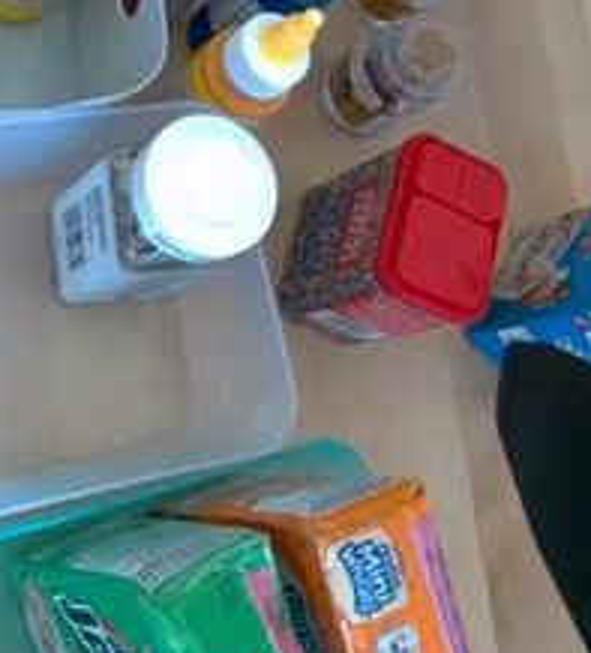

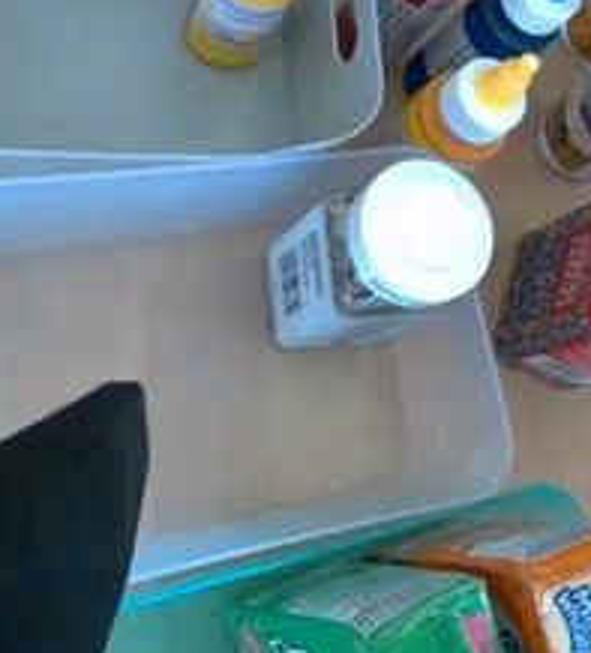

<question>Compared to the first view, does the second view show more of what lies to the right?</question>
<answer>no</answer>
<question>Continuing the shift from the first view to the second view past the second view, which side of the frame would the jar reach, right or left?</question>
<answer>right</answer>
